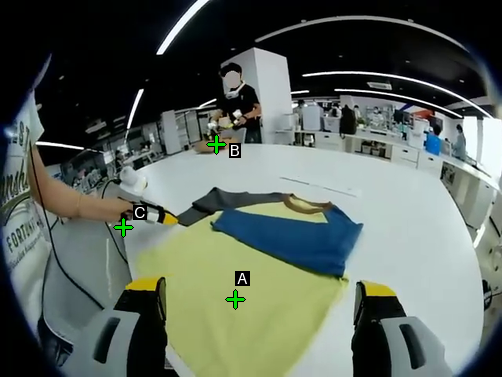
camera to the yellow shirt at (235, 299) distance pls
~21.2 centimetres

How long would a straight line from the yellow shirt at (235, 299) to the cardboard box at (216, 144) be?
~129.9 centimetres

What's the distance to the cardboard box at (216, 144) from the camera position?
~130.6 centimetres

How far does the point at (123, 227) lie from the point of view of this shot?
~43.0 centimetres

